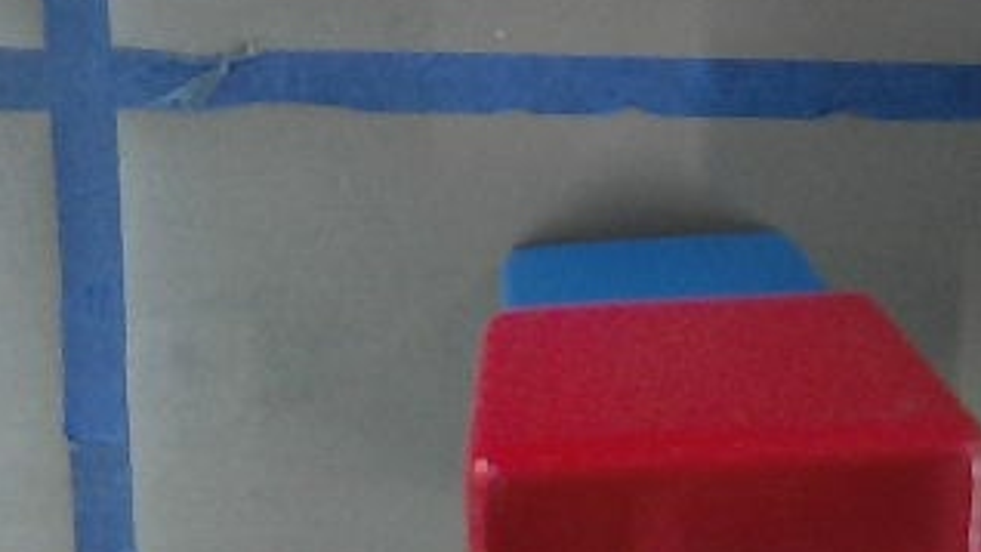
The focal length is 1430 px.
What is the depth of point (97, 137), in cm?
22.6
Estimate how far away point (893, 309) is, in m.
0.247
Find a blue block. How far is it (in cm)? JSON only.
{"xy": [738, 263], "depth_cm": 22.6}
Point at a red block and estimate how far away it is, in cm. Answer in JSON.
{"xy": [729, 494], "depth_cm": 12.9}
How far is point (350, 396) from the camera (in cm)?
24.2
